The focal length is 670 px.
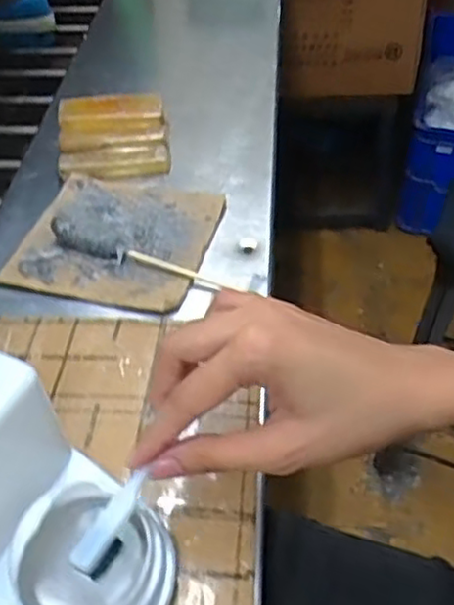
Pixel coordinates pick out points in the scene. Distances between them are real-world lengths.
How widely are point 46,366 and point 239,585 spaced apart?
19.0 cm

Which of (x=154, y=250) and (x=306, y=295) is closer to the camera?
(x=154, y=250)

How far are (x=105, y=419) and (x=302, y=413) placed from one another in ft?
0.52

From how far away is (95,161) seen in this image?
0.60 m

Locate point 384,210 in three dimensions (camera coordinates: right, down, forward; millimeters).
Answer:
(411, -242, 1723)

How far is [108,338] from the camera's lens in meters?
0.46

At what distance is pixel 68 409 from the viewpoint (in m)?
0.42

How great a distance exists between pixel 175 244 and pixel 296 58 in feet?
3.20

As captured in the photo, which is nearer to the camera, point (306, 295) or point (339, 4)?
point (339, 4)

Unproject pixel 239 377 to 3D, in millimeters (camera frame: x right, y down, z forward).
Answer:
(6, 33, 296)

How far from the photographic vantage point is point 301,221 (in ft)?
5.73

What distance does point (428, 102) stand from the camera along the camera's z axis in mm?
1586

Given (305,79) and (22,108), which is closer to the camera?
(22,108)

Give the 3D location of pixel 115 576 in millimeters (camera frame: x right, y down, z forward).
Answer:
(-52, 128, 323)

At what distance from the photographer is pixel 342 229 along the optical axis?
1764 mm

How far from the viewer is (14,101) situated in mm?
795

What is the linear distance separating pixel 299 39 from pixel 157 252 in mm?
966

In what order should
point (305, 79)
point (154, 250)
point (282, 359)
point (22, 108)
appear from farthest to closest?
1. point (305, 79)
2. point (22, 108)
3. point (154, 250)
4. point (282, 359)

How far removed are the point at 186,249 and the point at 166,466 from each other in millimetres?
235

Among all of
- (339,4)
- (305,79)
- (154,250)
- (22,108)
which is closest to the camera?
(154,250)

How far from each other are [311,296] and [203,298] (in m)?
1.09

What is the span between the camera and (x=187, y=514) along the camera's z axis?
0.37 metres

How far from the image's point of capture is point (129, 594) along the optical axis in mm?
314
